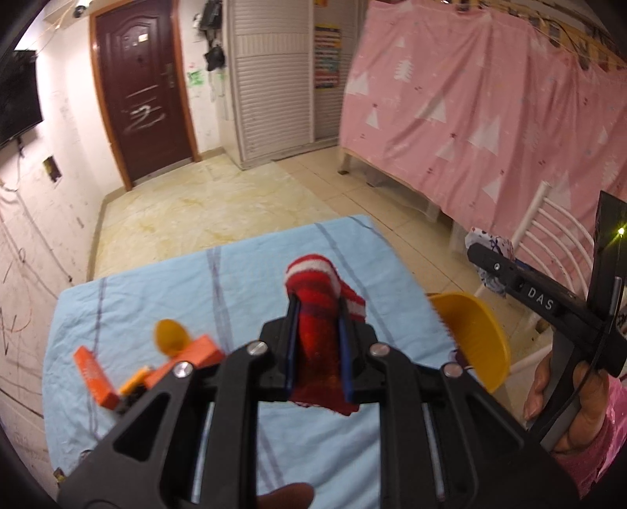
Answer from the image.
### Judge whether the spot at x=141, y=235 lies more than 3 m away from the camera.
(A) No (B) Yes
A

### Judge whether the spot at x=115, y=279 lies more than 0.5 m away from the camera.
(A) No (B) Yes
A

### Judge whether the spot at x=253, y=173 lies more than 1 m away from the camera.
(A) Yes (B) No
A

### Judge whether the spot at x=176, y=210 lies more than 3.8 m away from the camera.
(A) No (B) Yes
A

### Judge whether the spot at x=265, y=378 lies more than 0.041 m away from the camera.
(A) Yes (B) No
A

